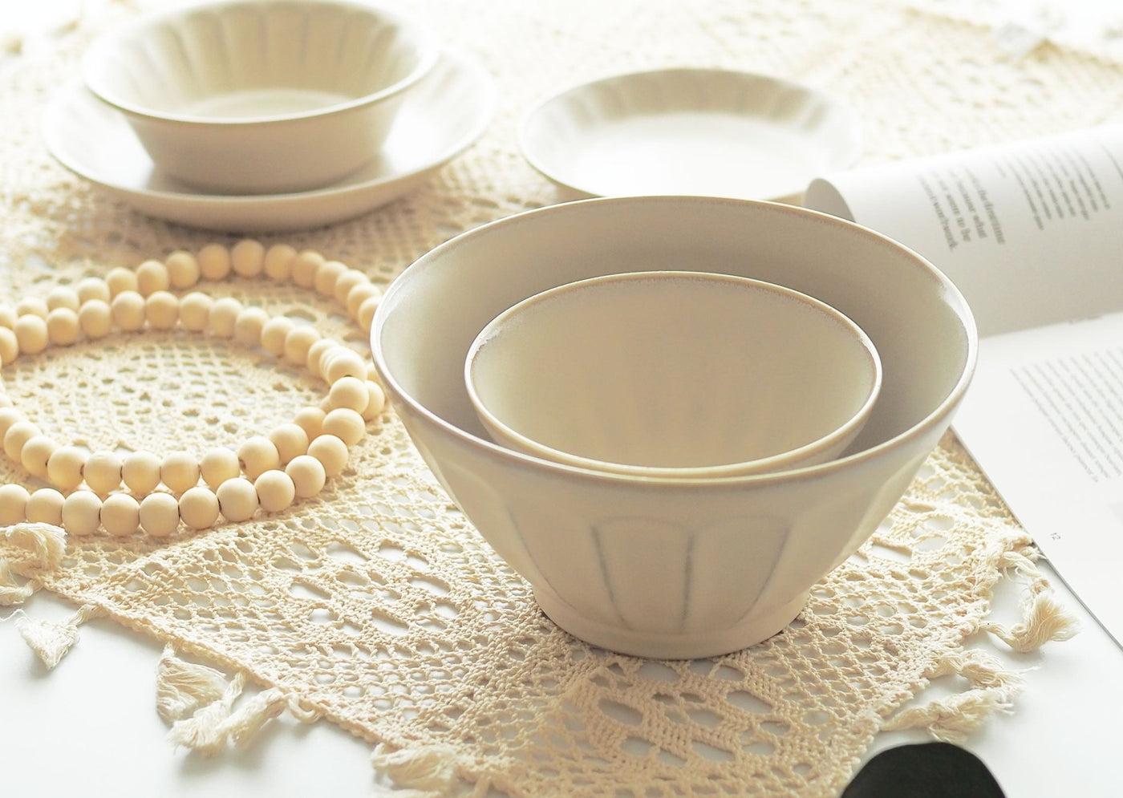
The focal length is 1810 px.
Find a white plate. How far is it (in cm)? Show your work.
Pixel: (339, 201)
Opposite edges: (63, 164), (480, 134)
Apparent span = sqrt((480 - 63)^2 + (164 - 134)^2) = 418 px
Real span ≈ 18.5 cm
Depth = focal length * real span / apparent span = 1810 * 18.5 / 418 = 80.1 cm
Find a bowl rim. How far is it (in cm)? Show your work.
Pixel: (679, 483)
Opposite edges: (374, 362), (976, 357)
Apparent span = sqrt((976 - 374)^2 + (362 - 357)^2) = 602 px
Real span ≈ 15.7 cm
Depth = focal length * real span / apparent span = 1810 * 15.7 / 602 = 47.2 cm
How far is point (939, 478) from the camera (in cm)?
61.5
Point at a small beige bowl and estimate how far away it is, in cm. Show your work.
Pixel: (674, 376)
Opposite edges: (465, 373), (879, 379)
Apparent span = sqrt((879 - 465)^2 + (379 - 373)^2) = 414 px
Real span ≈ 13.1 cm
Depth = focal length * real span / apparent span = 1810 * 13.1 / 414 = 57.3 cm
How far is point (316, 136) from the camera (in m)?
0.735
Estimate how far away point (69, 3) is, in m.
1.035
